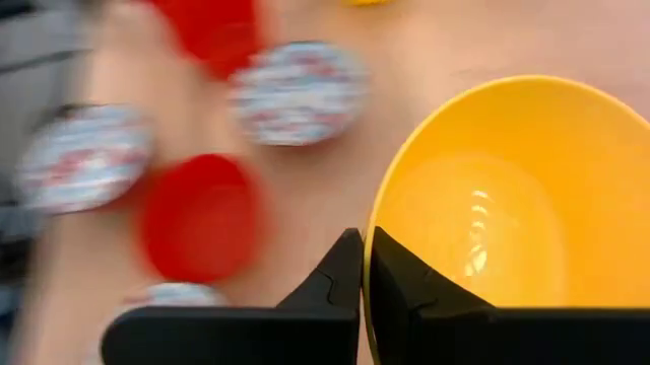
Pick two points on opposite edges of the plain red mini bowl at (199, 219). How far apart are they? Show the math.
Actual size ≈ 10.5 cm
Edge pixels: (141, 218), (258, 218)
Size in pixels = 258 - 141 = 117 px
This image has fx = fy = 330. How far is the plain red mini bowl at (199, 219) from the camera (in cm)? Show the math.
Distance from the camera = focal length · actual size / size in pixels = 330 · 10.5 / 117 = 29.6 cm
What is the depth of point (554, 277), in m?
0.14
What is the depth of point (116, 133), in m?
0.35
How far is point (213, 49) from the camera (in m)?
0.42
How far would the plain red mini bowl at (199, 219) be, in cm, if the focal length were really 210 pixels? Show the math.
Distance from the camera = focal length · actual size / size in pixels = 210 · 10.5 / 117 = 18.8 cm
